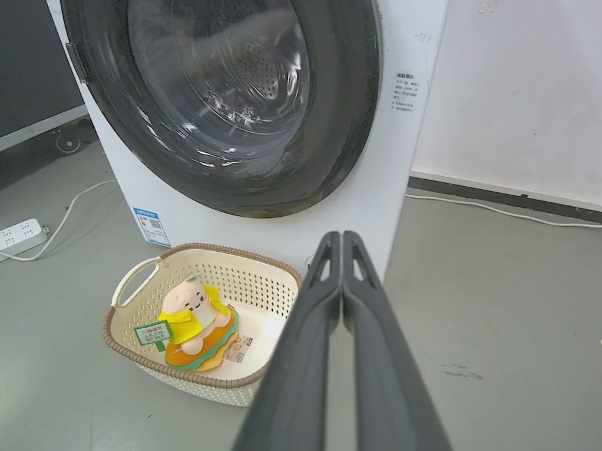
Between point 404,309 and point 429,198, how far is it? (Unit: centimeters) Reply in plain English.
That's roughly 47.4 cm.
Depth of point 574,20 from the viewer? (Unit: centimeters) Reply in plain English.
62.4 cm.
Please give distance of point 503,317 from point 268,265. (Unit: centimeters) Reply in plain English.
54.1 cm
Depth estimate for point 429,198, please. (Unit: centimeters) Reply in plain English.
I'd estimate 100.6 cm.
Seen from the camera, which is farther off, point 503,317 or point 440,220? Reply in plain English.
Point 440,220, it's more distant.
